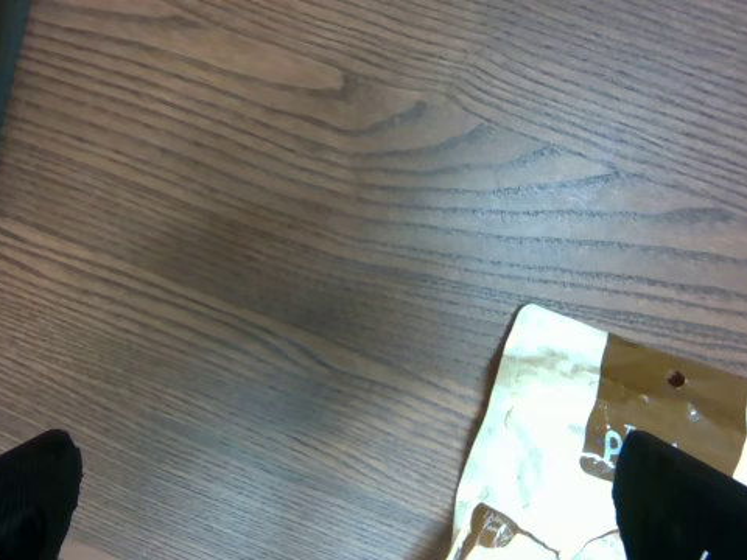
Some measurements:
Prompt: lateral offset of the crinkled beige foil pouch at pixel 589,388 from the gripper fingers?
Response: 4.8 in right

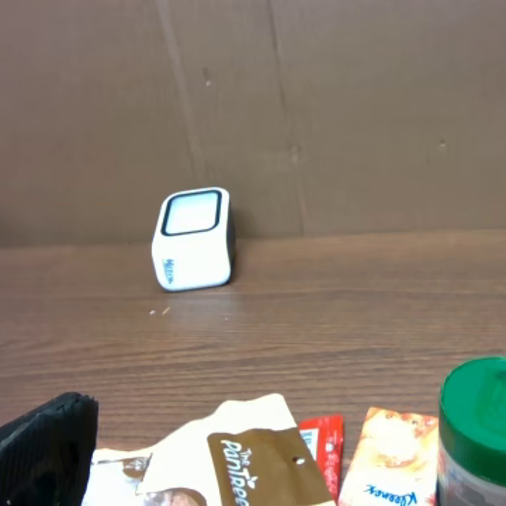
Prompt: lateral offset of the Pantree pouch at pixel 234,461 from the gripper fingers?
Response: 2.1 in left

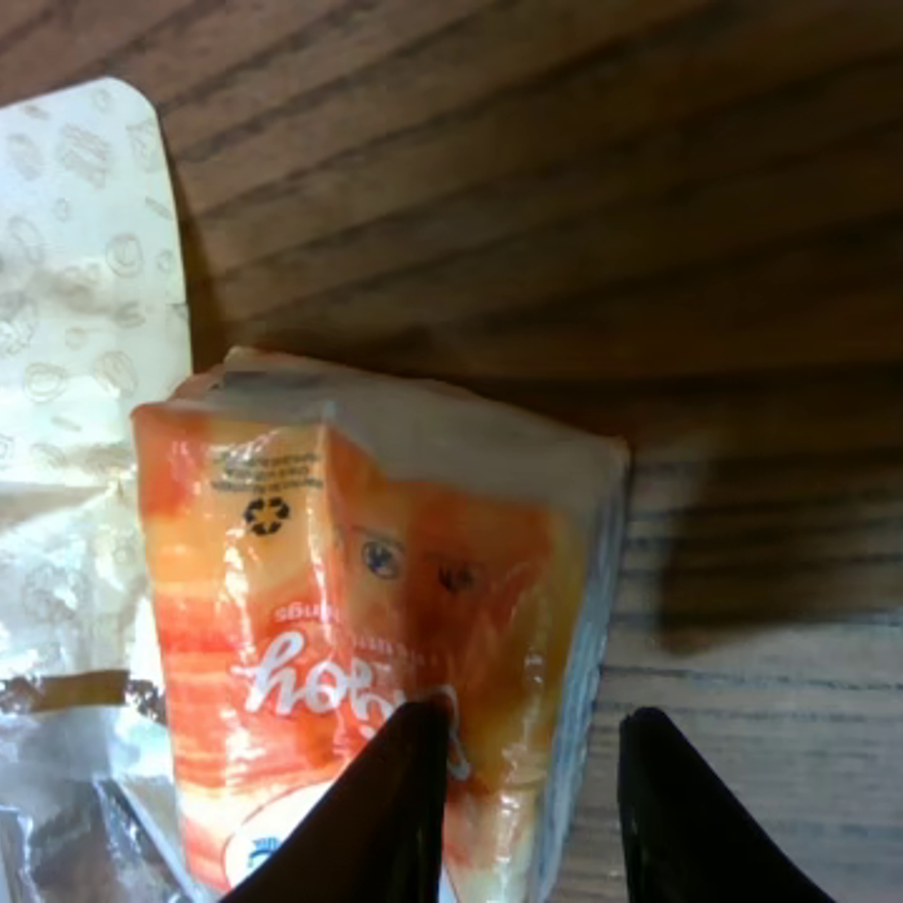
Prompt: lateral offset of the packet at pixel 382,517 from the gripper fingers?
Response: 0.6 in left

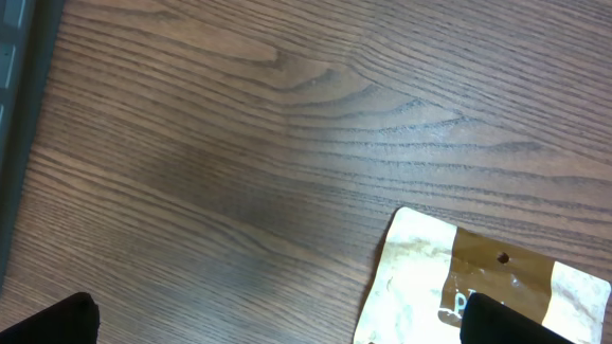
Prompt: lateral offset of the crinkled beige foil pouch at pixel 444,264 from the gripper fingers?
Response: 4.8 in right

